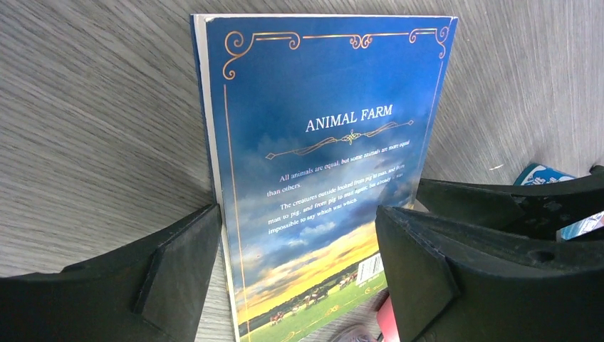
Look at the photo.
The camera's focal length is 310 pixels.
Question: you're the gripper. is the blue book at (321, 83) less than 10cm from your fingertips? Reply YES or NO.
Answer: YES.

